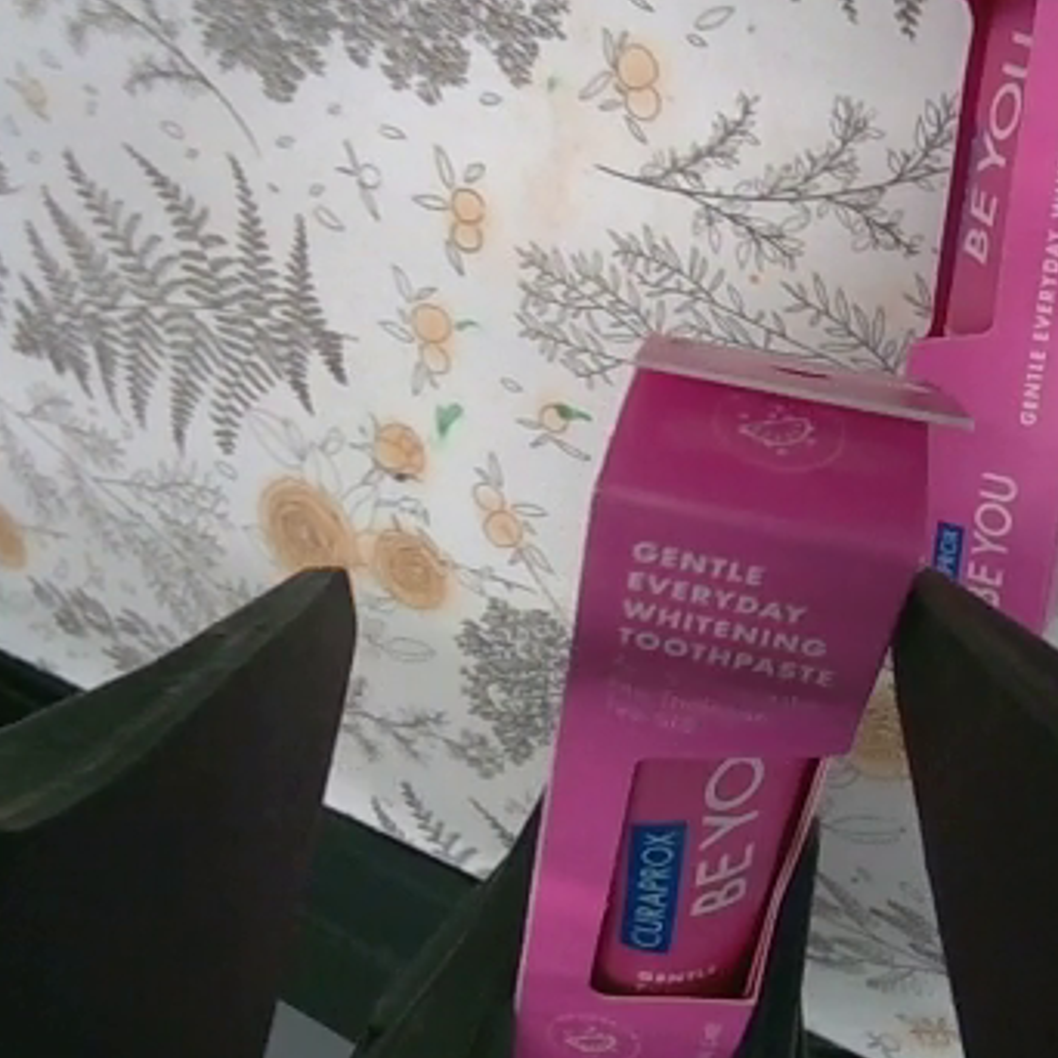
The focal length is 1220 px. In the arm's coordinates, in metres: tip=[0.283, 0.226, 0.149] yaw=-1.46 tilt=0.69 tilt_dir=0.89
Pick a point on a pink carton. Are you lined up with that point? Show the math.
Pink carton: pixel (756, 533)
Spot straight below the gripper: (617, 593)
Error right in the picture ≈ 0.020 m
Error up in the picture ≈ 0.014 m
Picture right, in the arm's axes = (cos(yaw), sin(yaw)) = (cos(-1.46), sin(-1.46)) = (0.111, -0.994)
Picture up, in the arm's axes = (-sin(yaw), cos(yaw)) = (0.994, 0.111)
Move = error right × picture right + error up × picture up = 0.020 × (0.111, -0.994) + 0.014 × (0.994, 0.111) = (0.016, -0.018) m
New position = tip + move = (0.283, 0.226) + (0.016, -0.018) = (0.299, 0.208) m
Length of the move = √(0.016² + (-0.018)²) = 0.024 m
Lined up (within 0.02 m)? 0.024 ≥ 0.02, so no
